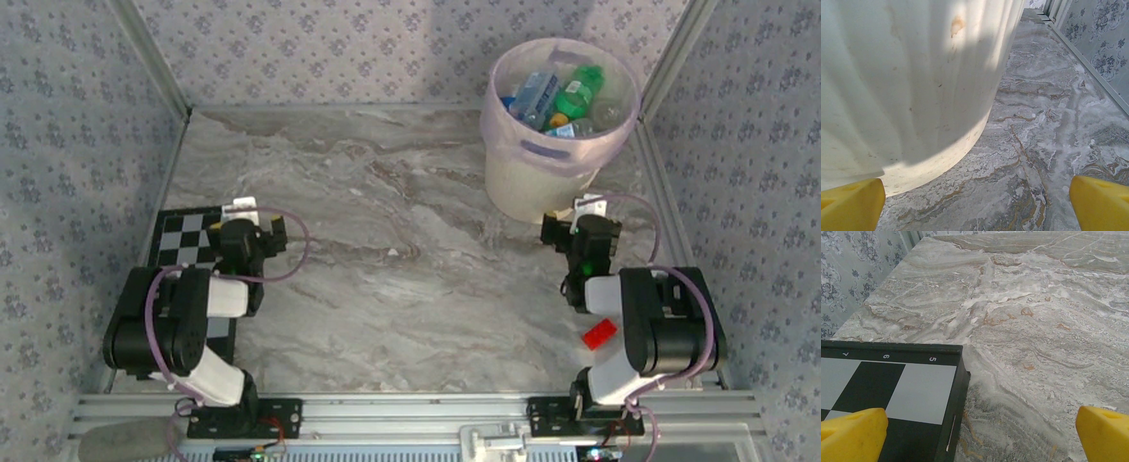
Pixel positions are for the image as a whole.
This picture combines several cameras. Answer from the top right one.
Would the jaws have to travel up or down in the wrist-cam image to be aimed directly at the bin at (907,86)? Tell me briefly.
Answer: Up, in its own frame.
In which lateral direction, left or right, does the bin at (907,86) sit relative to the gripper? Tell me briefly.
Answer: left
